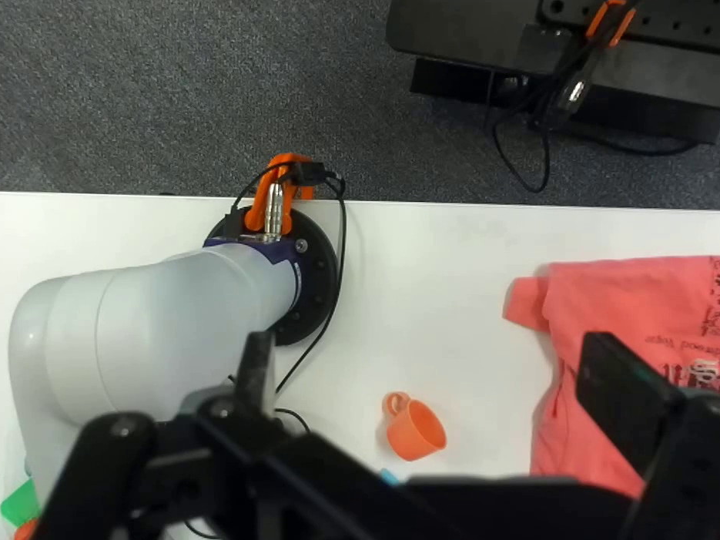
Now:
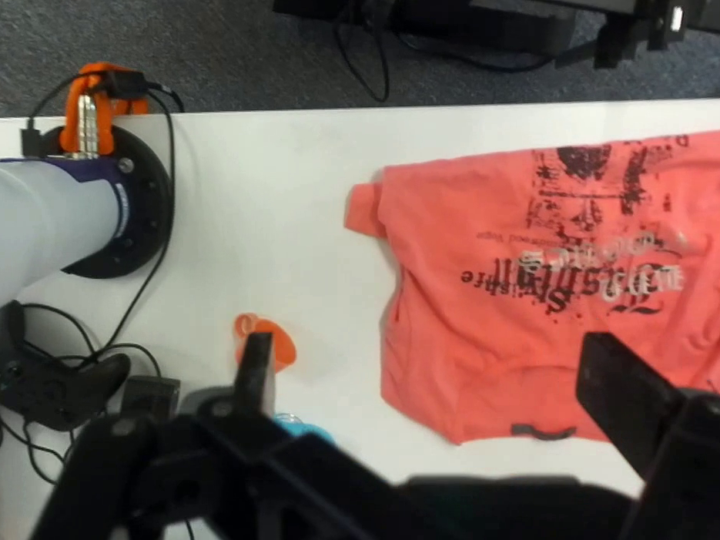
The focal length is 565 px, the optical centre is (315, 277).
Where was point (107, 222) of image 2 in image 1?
[287, 298]
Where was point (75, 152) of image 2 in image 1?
[262, 233]
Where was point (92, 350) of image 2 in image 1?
hidden
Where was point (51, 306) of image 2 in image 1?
hidden
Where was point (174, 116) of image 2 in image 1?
[347, 203]
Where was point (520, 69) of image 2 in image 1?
[661, 153]
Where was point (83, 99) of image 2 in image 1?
[273, 187]
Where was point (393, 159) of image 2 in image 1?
[557, 255]
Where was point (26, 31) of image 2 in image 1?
[183, 103]
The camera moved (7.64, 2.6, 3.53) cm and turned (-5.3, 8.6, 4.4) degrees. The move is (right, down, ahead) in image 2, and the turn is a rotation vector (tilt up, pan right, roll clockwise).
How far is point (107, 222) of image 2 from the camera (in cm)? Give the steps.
In image 1: (287, 298)
Lens distortion: small
Corrected for the turn = (287, 298) rotated by (5.3, -8.6, -4.4) degrees = (200, 251)
Parallax in x = 200 - 107 = 93 px
Pixels from centre = 200 - 315 = -115 px
Depth = (focal length × move right - pixels from centre × move ahead) / parallax = (565 × 7.64 - (-115) × 3.53) / 93 = (4316.6 - (-405.95)) / 93 = 4722.55 / 93 = 50.8 cm
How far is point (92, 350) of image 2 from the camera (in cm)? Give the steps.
In image 1: hidden, so can't triangulate
Depth ≈ 62.3 cm
